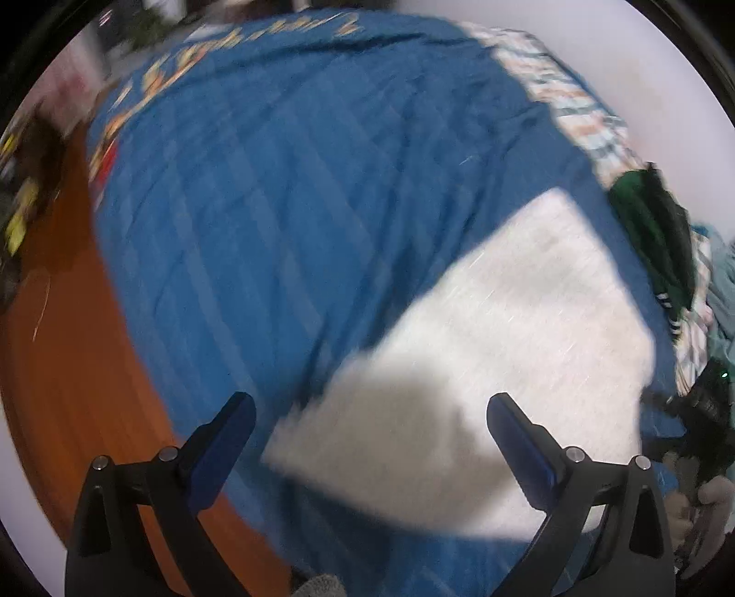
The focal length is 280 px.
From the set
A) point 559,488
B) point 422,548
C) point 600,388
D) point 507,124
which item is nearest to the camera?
point 559,488

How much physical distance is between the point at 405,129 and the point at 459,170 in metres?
0.078

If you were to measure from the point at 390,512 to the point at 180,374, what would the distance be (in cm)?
18.8

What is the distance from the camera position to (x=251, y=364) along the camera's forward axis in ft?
0.595

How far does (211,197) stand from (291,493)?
0.824 ft

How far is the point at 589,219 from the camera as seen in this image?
1.083 feet

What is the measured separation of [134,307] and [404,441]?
24.2cm

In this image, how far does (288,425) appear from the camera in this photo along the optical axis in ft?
0.589

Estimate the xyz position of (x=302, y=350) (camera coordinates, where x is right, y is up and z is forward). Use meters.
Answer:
(-0.047, -0.027, 0.194)

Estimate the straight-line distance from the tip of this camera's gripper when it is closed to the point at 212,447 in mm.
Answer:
79

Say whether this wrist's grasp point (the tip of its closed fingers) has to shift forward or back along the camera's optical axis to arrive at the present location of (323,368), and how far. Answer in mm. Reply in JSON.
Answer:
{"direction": "forward", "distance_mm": 63}

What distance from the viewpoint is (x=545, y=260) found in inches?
9.60

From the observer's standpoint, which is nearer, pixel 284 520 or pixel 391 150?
pixel 284 520

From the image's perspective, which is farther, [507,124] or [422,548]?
[507,124]

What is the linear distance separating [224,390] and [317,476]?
9.0 cm

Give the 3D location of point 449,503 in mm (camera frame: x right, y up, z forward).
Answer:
(61, -148, 175)

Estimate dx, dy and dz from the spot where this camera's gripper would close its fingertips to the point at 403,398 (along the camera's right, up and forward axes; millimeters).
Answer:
(24, -27, 63)

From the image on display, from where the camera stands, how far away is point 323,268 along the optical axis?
8.41 inches

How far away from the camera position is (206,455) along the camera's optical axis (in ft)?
0.209

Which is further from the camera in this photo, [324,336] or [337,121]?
[337,121]

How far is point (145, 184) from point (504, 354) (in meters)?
0.373

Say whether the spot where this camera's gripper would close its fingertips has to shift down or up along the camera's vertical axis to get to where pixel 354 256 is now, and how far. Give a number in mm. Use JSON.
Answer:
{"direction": "up", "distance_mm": 79}

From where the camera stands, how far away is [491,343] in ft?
0.680

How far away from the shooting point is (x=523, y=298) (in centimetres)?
22.6

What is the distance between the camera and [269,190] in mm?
221

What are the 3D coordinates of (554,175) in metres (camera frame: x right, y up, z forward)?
(0.283, 0.209, 0.325)

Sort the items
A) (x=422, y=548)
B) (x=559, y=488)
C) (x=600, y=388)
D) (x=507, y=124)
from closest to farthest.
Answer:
(x=559, y=488) → (x=422, y=548) → (x=600, y=388) → (x=507, y=124)
